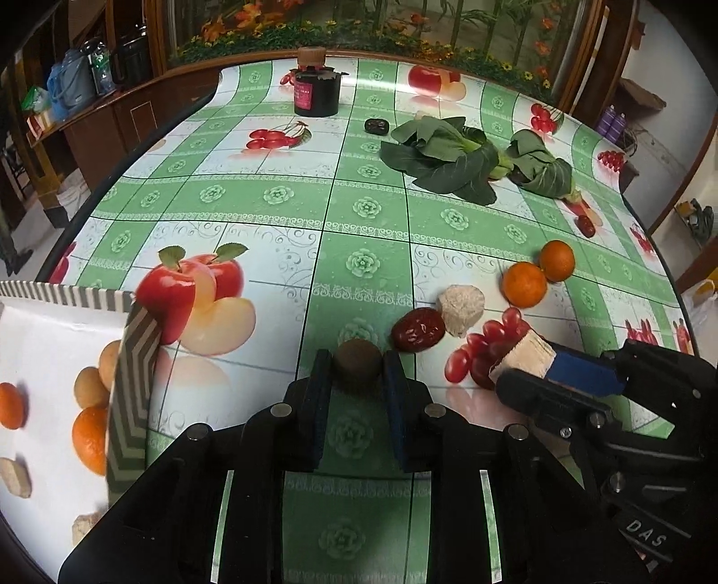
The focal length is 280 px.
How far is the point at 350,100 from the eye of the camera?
0.33 meters

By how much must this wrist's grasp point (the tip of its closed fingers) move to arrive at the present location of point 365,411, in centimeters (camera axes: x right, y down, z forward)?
(0.5, 2.0, -0.9)

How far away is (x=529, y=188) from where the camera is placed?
0.811 feet

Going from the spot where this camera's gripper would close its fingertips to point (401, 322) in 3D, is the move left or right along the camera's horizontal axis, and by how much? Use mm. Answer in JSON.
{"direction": "right", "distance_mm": 23}

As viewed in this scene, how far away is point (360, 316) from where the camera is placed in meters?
0.15

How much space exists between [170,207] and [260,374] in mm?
163

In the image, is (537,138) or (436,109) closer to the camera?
(537,138)

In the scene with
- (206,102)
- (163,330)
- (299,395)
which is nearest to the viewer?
(299,395)

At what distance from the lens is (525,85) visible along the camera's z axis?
2.565 ft

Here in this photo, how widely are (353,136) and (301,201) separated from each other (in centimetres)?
12.9

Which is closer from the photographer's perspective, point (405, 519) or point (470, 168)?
point (405, 519)

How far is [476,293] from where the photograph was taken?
0.458 feet

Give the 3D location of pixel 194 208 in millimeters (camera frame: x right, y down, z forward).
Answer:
(-126, -67, 183)

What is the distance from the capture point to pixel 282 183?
0.670ft

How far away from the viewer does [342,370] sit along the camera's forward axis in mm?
116

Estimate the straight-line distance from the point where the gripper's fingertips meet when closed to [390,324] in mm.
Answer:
31

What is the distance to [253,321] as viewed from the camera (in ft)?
0.46

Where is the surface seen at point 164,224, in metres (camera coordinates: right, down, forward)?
(-0.149, -0.054, 0.173)

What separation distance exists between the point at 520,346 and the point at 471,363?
38 mm

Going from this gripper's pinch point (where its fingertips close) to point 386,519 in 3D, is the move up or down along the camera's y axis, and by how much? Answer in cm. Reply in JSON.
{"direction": "down", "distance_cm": 6.7}

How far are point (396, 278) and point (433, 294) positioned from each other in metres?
0.02

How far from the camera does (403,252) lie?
6.96 inches

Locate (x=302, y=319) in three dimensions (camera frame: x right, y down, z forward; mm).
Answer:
(-28, 13, 144)

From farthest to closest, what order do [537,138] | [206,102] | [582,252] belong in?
[206,102], [537,138], [582,252]

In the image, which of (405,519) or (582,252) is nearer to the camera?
(405,519)

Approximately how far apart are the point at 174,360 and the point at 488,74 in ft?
4.37

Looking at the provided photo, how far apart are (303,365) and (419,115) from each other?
0.34 meters
